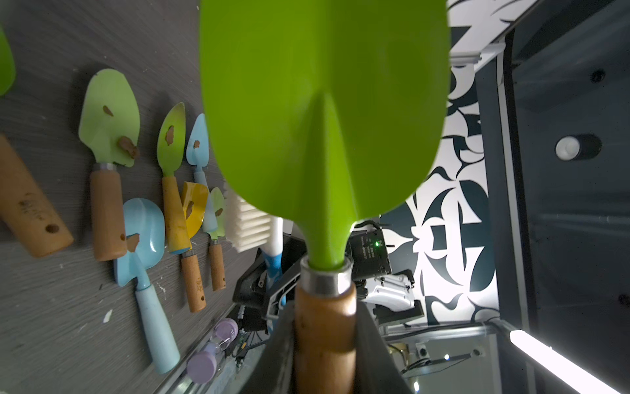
Q: Figure out whether pixel (x=451, y=150) or pixel (x=94, y=253) is nearer the camera. Tell me briefly.
A: Pixel (x=94, y=253) is nearer.
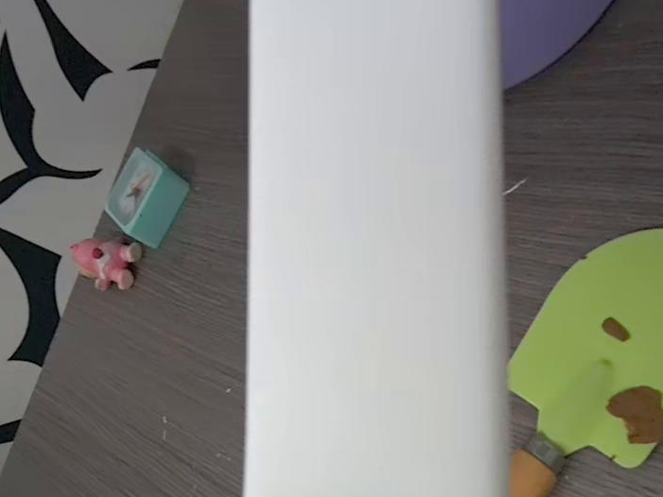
Q: Figure out whether pixel (x=498, y=345) or pixel (x=197, y=452) is nearer the camera. Tell me briefly.
A: Pixel (x=498, y=345) is nearer.
